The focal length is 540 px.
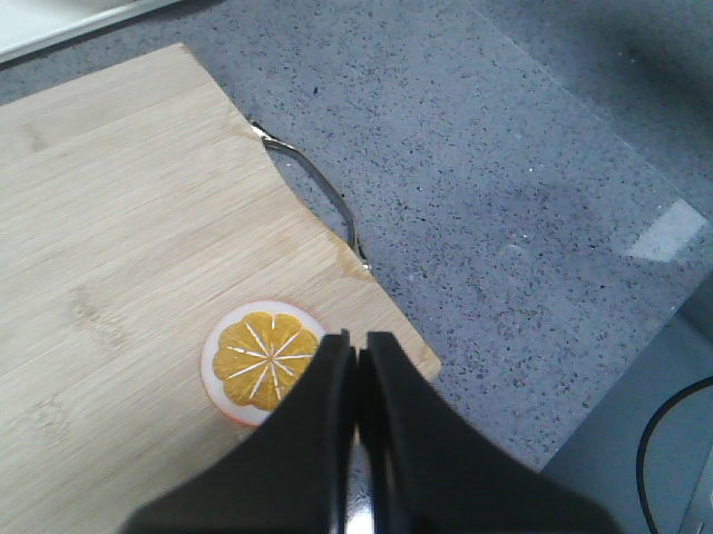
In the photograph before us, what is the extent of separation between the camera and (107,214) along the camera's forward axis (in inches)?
10.50

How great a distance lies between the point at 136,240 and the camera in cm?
26.3

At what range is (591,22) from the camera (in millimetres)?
435

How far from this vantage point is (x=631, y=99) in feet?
1.318

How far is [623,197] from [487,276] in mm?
119

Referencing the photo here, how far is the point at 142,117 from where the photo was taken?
0.971 ft

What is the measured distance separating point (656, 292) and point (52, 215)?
33.1 centimetres

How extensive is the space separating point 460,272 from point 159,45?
231mm

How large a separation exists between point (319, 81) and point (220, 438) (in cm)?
22.5

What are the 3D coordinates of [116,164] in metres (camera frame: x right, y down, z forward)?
(-0.123, -0.040, 0.280)

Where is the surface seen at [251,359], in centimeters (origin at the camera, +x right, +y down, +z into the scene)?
(-4.7, 5.2, 24.2)

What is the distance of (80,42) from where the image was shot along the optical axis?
0.330m

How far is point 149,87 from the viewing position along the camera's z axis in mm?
306

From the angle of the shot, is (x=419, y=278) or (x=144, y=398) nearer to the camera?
(x=144, y=398)

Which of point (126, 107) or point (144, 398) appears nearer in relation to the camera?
point (144, 398)

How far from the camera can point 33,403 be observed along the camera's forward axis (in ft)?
0.732

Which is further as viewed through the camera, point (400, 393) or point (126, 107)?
point (126, 107)

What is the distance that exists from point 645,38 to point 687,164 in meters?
0.123

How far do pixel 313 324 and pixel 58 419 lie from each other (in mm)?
111

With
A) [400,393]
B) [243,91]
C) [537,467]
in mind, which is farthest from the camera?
[243,91]

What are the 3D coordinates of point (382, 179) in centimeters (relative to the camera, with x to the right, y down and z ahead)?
(1.5, -3.8, 32.6)

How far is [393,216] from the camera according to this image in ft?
1.035

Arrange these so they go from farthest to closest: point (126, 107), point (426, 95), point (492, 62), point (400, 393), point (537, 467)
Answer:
point (492, 62) → point (426, 95) → point (126, 107) → point (537, 467) → point (400, 393)
